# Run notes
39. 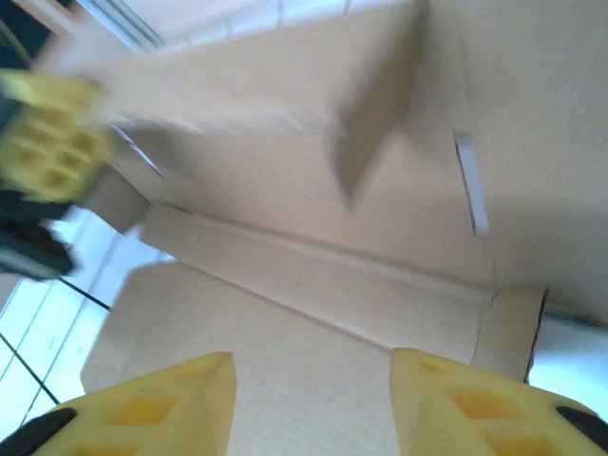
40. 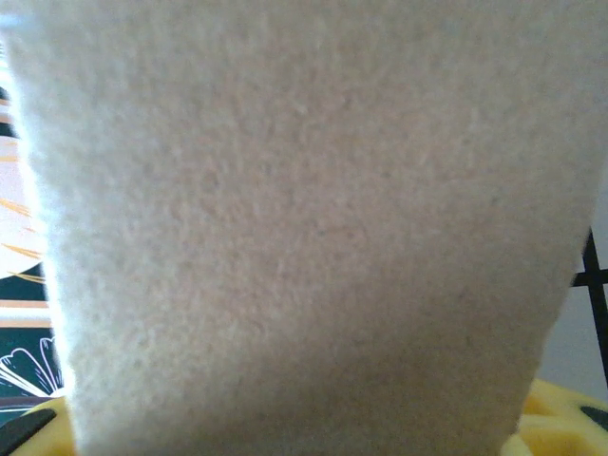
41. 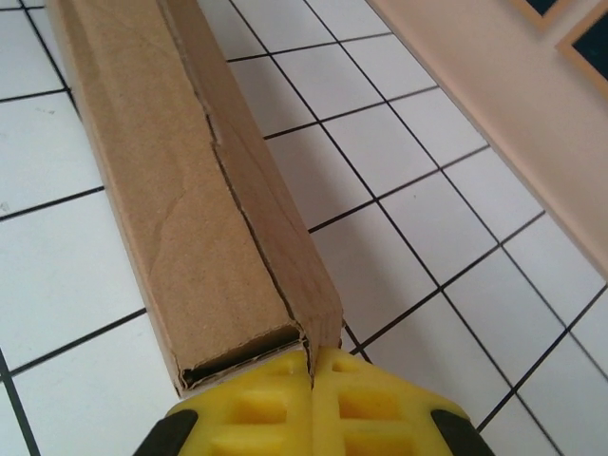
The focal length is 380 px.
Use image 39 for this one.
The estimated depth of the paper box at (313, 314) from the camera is 0.247 metres.
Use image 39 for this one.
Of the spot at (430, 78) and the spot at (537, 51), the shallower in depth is the spot at (537, 51).
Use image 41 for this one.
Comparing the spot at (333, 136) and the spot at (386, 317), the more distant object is the spot at (333, 136).
